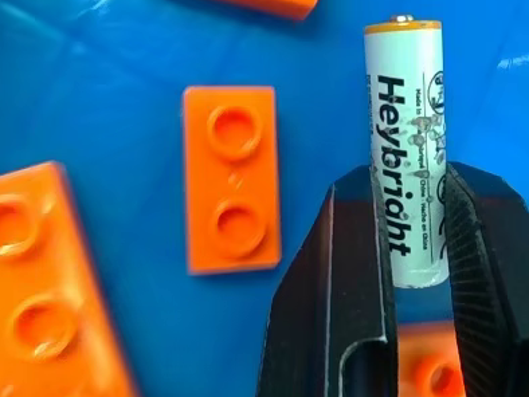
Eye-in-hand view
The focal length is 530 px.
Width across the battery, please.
1.3 cm

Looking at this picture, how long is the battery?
5.0 cm

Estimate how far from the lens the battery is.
9.3 cm

